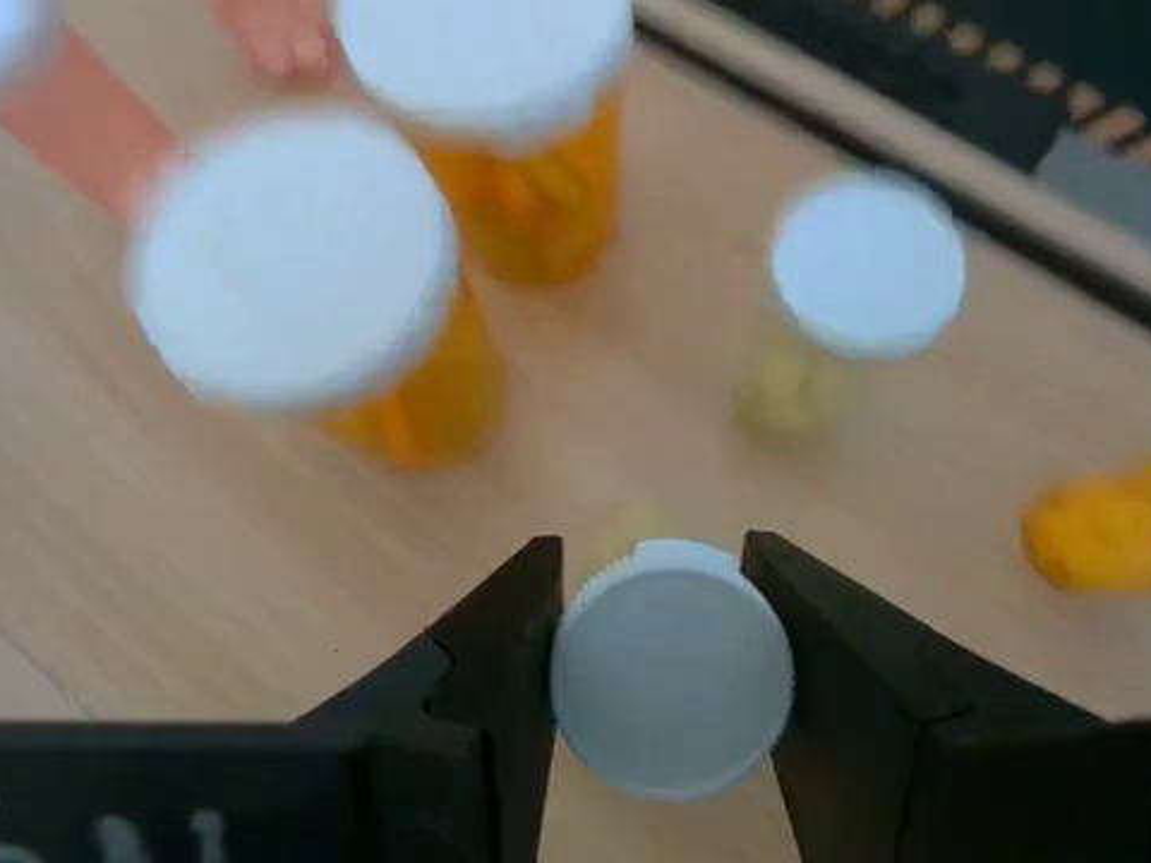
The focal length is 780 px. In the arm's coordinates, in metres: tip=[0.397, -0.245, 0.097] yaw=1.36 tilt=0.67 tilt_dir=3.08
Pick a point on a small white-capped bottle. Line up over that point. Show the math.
Small white-capped bottle: pixel (675, 665)
Where the gripper would land: (653, 567)
Error right in the picture ≈ 0.003 m
Error up in the picture ≈ -0.014 m
Picture right, in the arm's axes = (cos(yaw), sin(yaw)) = (cos(1.36), sin(1.36)) = (0.209, 0.978)
Picture up, in the arm's axes = (-sin(yaw), cos(yaw)) = (-0.978, 0.209)
Move = error right * picture right + error up * picture up = 0.003 * (0.209, 0.978) + (-0.014) * (-0.978, 0.209) = (0.014, 0.000) m
New position = tip + move = (0.397, -0.245) + (0.014, 0.000) = (0.411, -0.245) m
Length of the move = sqrt(0.014^2 + 0.000^2) = 0.014 m
Lined up before the move (within 0.02 m)? 0.014 < 0.02, so yes
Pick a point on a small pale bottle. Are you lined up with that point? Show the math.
Small pale bottle: pixel (854, 293)
Where the gripper would land: (653, 567)
Error right in the picture ≈ 0.029 m
Error up in the picture ≈ 0.035 m
Picture right, in the arm's axes = (cos(yaw), sin(yaw)) = (cos(1.36), sin(1.36)) = (0.209, 0.978)
Picture up, in the arm's axes = (-sin(yaw), cos(yaw)) = (-0.978, 0.209)
Move = error right * picture right + error up * picture up = 0.029 * (0.209, 0.978) + 0.035 * (-0.978, 0.209) = (-0.028, 0.036) m
New position = tip + move = (0.397, -0.245) + (-0.028, 0.036) = (0.369, -0.209) m
Length of the move = sqrt((-0.028)^2 + 0.036^2) = 0.046 m
Lined up (within 0.02 m)? 0.046 >= 0.02, so no
